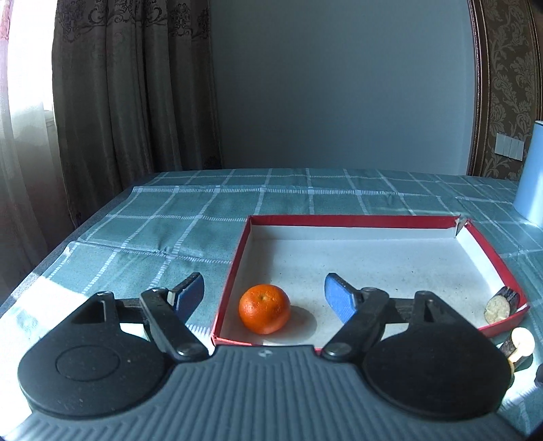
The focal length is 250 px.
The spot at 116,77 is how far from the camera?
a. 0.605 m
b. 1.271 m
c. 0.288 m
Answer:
a. 0.605 m
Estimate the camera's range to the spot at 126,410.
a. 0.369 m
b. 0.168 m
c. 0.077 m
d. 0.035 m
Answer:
d. 0.035 m
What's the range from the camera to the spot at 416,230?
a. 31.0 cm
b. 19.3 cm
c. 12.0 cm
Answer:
a. 31.0 cm
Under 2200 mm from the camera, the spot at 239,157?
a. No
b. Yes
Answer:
b. Yes
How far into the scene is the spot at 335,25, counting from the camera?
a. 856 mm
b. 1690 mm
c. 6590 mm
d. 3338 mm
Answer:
a. 856 mm
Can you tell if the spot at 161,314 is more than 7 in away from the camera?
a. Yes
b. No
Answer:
b. No
